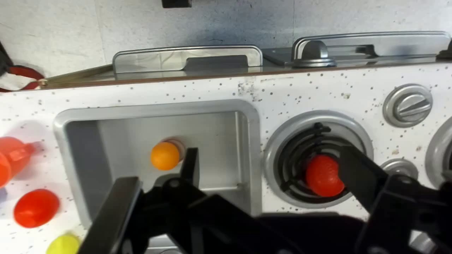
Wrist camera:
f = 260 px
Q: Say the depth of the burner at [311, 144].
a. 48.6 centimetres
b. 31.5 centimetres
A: b. 31.5 centimetres
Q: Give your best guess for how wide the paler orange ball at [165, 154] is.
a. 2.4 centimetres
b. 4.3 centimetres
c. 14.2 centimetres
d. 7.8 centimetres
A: b. 4.3 centimetres
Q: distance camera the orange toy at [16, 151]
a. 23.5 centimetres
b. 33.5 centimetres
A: b. 33.5 centimetres
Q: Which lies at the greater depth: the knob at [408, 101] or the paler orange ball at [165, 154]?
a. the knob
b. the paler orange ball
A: b. the paler orange ball
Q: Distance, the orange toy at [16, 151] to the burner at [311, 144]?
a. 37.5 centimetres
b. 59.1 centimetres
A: a. 37.5 centimetres
